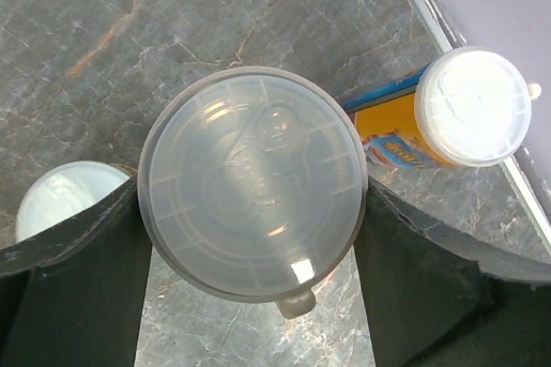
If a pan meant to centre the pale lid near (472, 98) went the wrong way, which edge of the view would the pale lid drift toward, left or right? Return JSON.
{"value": "right"}
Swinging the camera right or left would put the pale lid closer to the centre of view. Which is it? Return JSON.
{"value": "right"}
